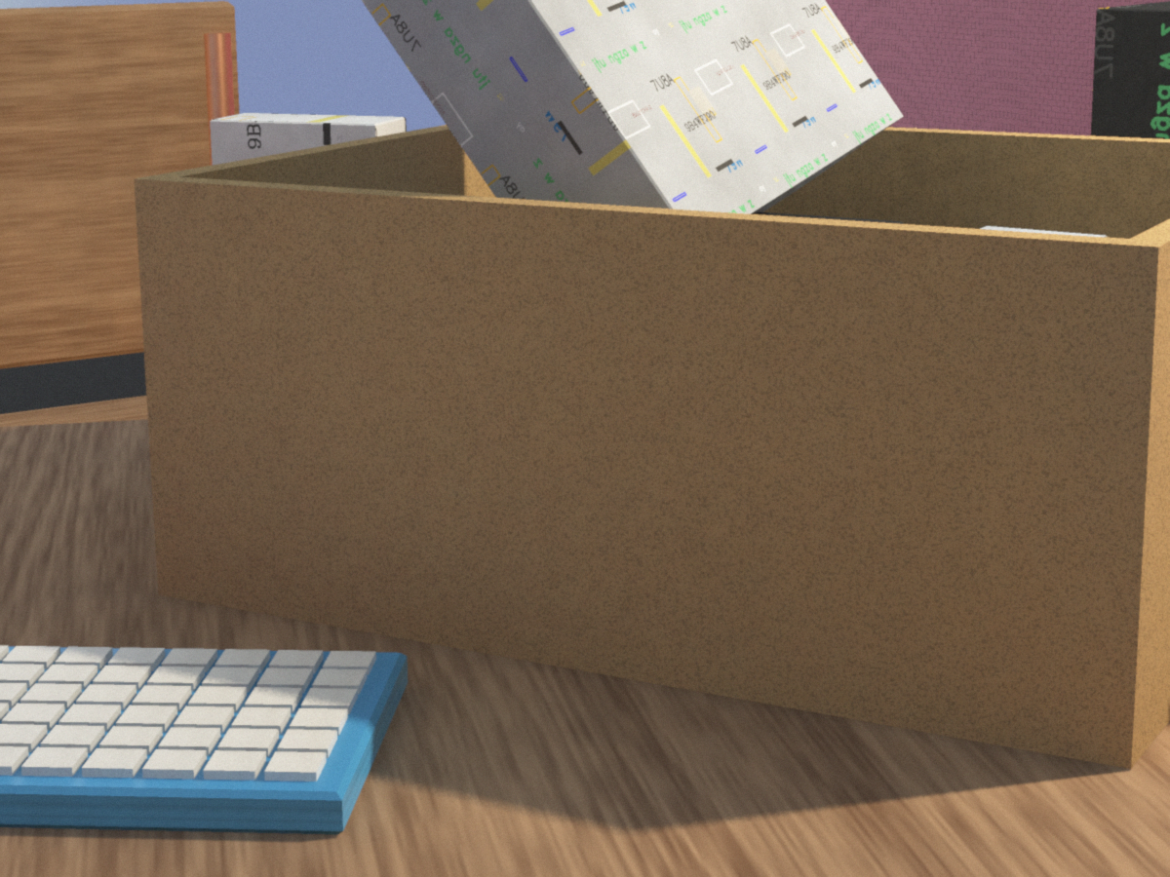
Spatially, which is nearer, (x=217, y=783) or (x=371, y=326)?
(x=217, y=783)

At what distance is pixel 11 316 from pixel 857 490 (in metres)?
1.543

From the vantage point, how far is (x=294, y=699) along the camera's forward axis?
0.735m

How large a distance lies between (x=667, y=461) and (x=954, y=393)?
0.359 feet

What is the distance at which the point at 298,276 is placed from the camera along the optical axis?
831 mm

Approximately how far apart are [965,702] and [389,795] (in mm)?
194

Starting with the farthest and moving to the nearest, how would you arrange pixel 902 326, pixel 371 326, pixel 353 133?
1. pixel 353 133
2. pixel 371 326
3. pixel 902 326

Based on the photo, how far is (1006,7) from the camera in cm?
492.6

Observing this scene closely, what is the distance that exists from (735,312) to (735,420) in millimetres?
38

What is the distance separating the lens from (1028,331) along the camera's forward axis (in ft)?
2.287

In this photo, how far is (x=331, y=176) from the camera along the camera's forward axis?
0.953 m

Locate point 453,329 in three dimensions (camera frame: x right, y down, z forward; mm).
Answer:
(-48, -40, 802)

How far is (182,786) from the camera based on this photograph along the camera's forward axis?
671 mm

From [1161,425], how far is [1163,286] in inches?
1.81

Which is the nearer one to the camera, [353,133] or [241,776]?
[241,776]

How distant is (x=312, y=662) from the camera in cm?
77.0

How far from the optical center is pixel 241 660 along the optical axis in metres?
0.773

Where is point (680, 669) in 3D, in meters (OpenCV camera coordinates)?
(0.034, 0.083, 0.786)

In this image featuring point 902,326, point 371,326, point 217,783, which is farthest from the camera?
point 371,326

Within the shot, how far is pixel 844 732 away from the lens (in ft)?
2.451

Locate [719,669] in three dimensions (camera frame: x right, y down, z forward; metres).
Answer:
(0.047, 0.082, 0.779)

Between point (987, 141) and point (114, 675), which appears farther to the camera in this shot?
point (987, 141)

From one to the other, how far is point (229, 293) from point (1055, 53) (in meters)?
4.208
